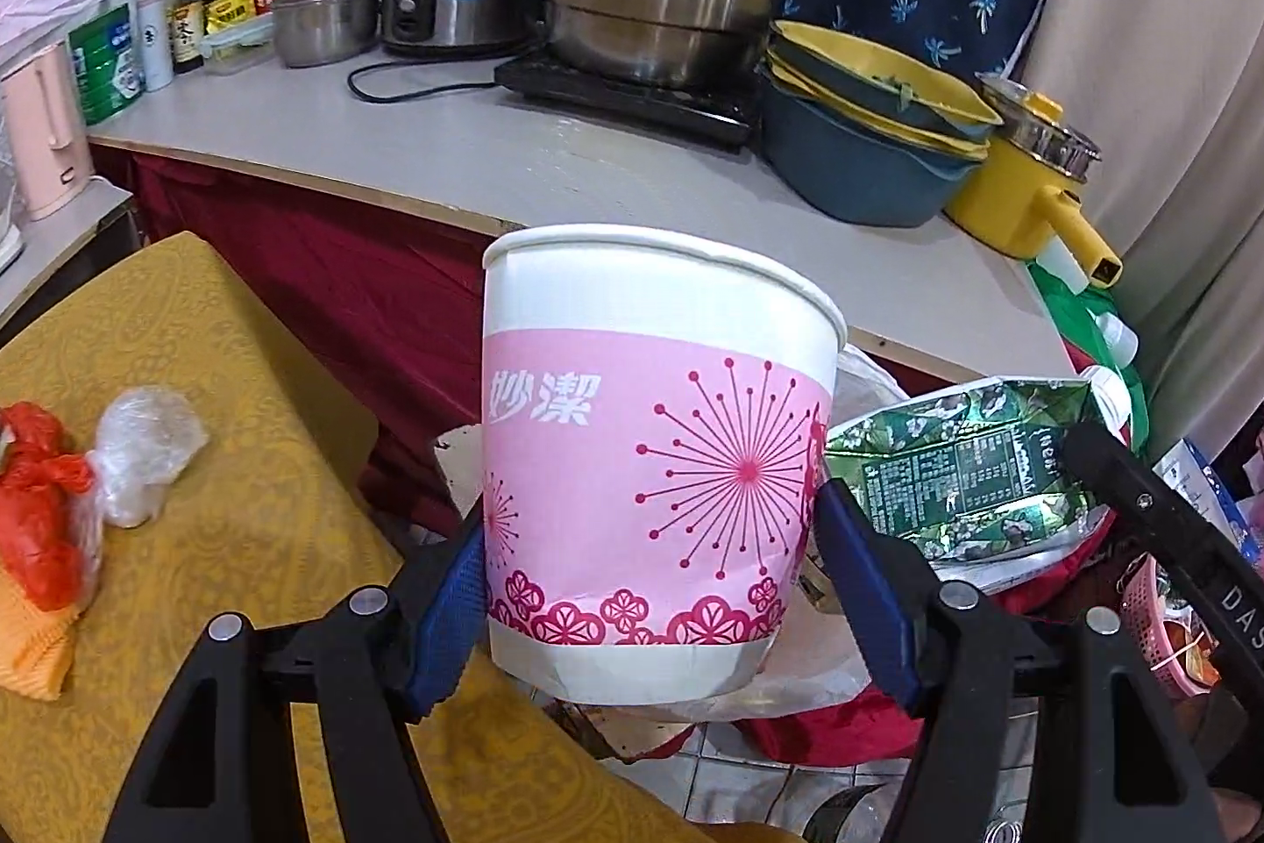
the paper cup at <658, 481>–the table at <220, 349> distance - 342 mm
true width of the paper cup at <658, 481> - 66 mm
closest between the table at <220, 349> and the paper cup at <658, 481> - the paper cup
